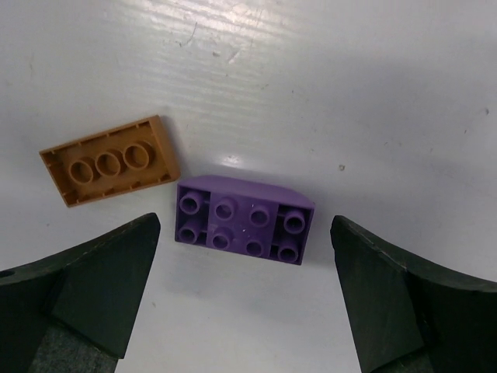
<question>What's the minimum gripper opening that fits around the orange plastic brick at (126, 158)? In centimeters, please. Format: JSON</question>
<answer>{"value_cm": 3}</answer>
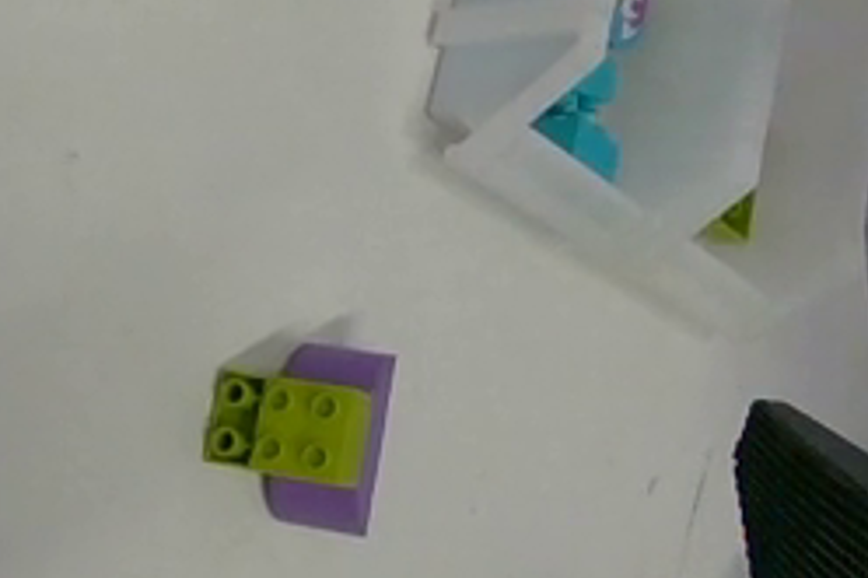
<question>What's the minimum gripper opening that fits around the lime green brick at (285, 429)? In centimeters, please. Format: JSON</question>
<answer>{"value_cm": 3}</answer>
